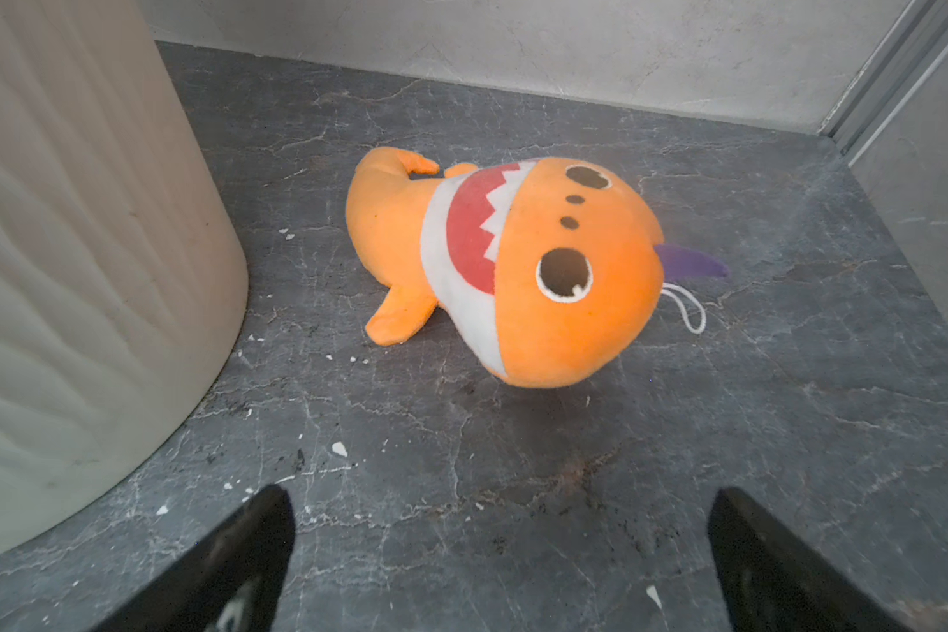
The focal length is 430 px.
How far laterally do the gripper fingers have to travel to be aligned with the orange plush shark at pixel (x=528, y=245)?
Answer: 1.3 centimetres to the right
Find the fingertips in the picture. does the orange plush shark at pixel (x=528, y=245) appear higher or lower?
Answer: higher
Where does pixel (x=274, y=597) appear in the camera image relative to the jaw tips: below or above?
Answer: below
